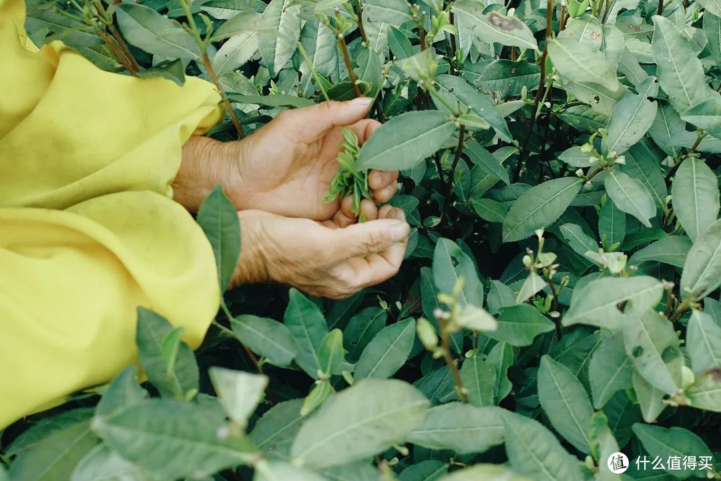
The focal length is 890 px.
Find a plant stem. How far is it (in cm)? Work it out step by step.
Pixel: (453, 172)
Edges: (442, 217), (463, 125)
Span in the image = √((463 − 442)² + (217 − 125)²) = 94 px
Actual span ≈ 7.5 cm
Distance = focal length × actual span ÷ span in the image = 890 × 7.5 ÷ 94 = 71.0 cm
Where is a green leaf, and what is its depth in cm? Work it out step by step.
Pixel: (359, 423)
Edges: (293, 455), (422, 395)
Span in the image = √((422 − 293)² + (455 − 395)²) = 142 px
Actual span ≈ 7.8 cm
Distance = focal length × actual span ÷ span in the image = 890 × 7.8 ÷ 142 = 48.9 cm
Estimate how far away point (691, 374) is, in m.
0.538
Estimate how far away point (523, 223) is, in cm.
67.5
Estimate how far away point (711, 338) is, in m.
0.546
